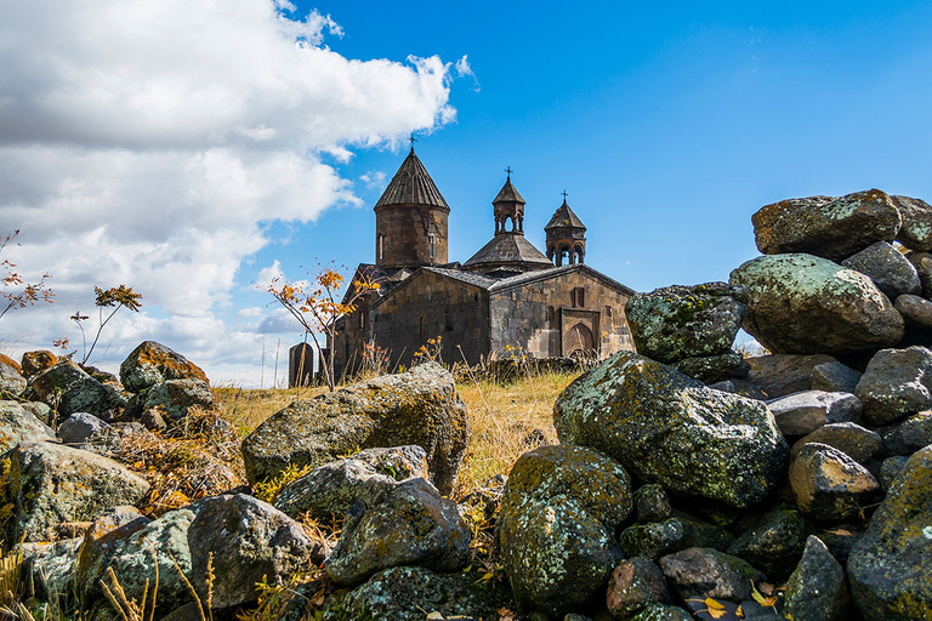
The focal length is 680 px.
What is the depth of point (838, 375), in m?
3.357
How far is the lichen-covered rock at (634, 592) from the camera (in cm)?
258.6
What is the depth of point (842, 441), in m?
2.818
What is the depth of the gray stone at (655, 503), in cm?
285.7
